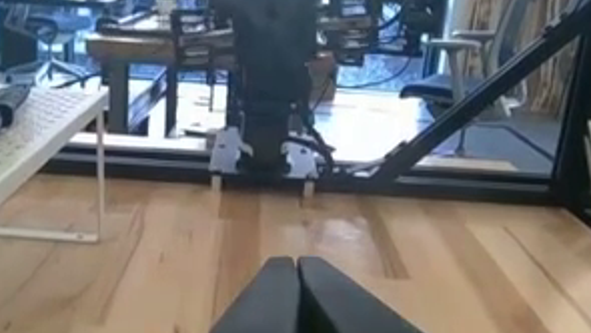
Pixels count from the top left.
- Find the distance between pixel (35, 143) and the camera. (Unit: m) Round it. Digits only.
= 0.39
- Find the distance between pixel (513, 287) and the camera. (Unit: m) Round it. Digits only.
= 0.57
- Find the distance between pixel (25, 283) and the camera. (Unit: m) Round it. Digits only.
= 0.49
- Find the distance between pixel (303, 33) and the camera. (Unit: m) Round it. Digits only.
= 0.58
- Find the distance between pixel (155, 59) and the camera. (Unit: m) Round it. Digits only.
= 2.03
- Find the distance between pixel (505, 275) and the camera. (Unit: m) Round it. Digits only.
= 0.60
